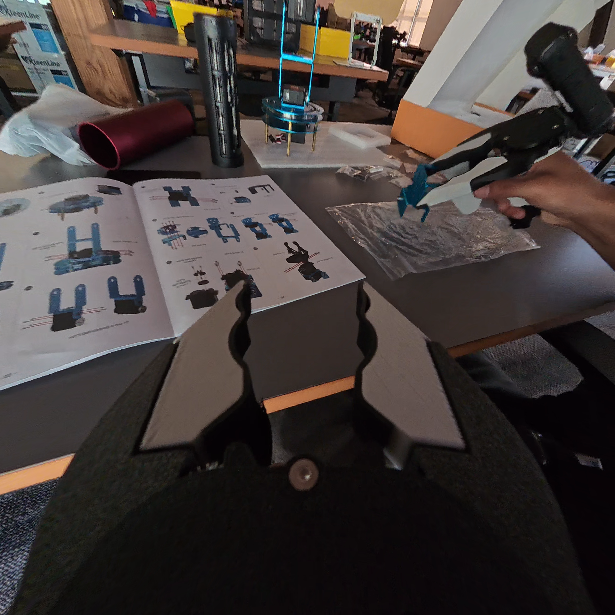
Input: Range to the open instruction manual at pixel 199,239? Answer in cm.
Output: In camera coordinates, the open instruction manual at pixel 199,239 has a depth of 30.5cm.
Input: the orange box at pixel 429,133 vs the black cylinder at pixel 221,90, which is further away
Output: Between the orange box at pixel 429,133 and the black cylinder at pixel 221,90, the object deeper in the scene is the orange box.
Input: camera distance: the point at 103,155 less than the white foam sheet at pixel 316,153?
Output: yep
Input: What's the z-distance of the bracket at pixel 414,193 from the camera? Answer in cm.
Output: The camera sees the bracket at pixel 414,193 at a depth of 36.0cm.
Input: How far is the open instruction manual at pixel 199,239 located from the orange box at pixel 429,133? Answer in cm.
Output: The distance separating the open instruction manual at pixel 199,239 and the orange box at pixel 429,133 is roughly 63.8cm.
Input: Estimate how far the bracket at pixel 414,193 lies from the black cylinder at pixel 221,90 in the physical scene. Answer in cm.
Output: Taking depth into account, the black cylinder at pixel 221,90 and the bracket at pixel 414,193 are 32.0cm apart.
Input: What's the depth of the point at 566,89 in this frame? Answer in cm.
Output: Seen from the camera, the point at 566,89 lies at a depth of 25.0cm.
